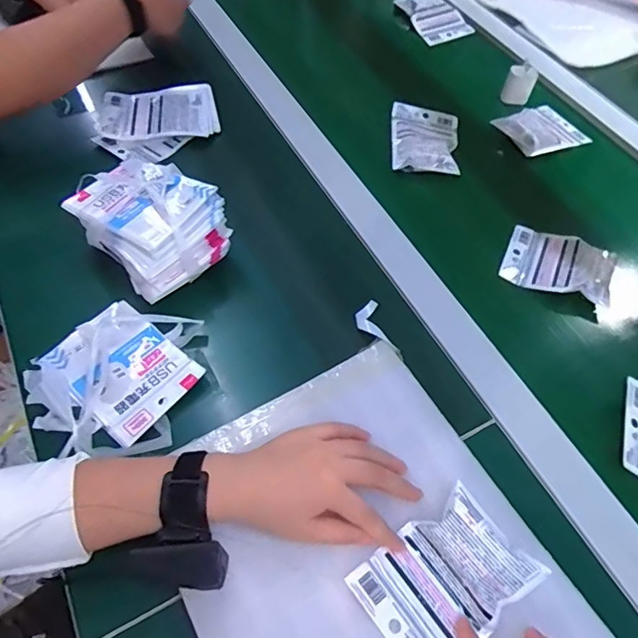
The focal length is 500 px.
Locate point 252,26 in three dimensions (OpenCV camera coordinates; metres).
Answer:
(-0.137, -0.604, 1.029)

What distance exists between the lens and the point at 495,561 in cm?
38.5

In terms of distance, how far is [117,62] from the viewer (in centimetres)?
74.7

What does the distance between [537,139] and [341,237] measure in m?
0.306

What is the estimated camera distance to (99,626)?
38.6 cm

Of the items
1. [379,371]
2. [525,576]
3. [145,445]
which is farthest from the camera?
[379,371]

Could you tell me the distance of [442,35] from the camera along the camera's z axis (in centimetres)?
87.7

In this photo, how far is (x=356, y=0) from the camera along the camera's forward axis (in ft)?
3.429

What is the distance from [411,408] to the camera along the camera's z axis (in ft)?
1.611

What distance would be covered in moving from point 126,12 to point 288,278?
398 mm

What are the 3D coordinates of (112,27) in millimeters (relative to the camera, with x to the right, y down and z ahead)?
(-262, -370, 634)

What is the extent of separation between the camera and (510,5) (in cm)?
91.2

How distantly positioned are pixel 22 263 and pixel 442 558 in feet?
2.477

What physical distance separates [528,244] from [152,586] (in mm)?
550

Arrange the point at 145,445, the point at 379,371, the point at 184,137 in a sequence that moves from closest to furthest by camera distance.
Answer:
the point at 145,445 → the point at 379,371 → the point at 184,137

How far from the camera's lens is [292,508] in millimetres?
388

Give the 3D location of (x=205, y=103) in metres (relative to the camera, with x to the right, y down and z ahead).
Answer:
(-0.163, -0.309, 0.715)

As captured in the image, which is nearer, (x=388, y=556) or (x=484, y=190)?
(x=388, y=556)

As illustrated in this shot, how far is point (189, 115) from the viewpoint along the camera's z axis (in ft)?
2.308

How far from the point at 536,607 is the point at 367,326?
0.284 metres

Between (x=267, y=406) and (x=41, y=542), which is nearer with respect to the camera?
(x=41, y=542)

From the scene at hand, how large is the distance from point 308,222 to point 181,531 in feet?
1.431

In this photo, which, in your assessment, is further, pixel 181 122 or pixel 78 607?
pixel 181 122
